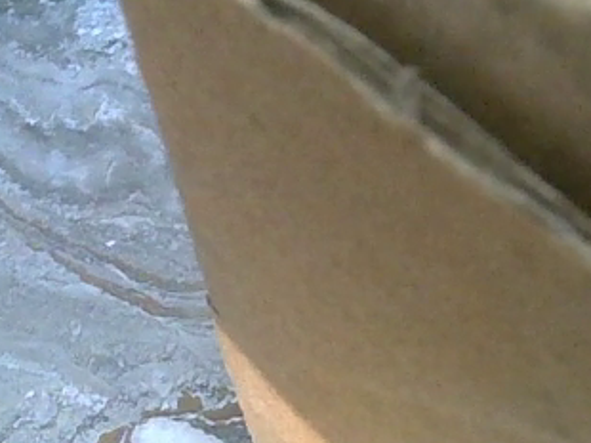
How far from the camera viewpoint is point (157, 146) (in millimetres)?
203

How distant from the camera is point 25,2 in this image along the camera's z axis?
21.4cm

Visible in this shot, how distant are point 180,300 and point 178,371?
0.02 metres

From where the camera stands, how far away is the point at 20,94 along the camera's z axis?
0.20 metres

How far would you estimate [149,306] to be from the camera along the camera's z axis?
187 millimetres

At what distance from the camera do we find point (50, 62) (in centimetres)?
20.8

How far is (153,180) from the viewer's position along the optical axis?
0.655ft

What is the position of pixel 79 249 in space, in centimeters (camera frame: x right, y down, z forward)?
(-5.2, 0.7, 19.0)

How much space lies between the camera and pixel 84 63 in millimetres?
209

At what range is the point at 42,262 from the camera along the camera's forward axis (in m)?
0.19

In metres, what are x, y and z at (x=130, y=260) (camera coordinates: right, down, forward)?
(-0.040, 0.010, 0.191)

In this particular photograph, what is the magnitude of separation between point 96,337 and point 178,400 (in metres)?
0.02

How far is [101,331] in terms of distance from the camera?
0.602 ft

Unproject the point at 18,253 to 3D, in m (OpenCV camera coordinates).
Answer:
(-0.066, 0.008, 0.188)
